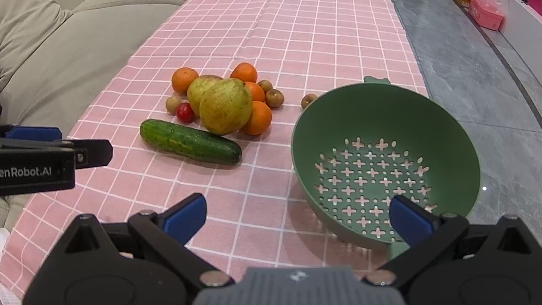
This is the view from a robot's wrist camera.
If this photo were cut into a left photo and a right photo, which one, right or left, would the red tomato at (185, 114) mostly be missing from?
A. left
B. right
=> B.
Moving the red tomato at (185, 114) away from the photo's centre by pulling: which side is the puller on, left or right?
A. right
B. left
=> B.
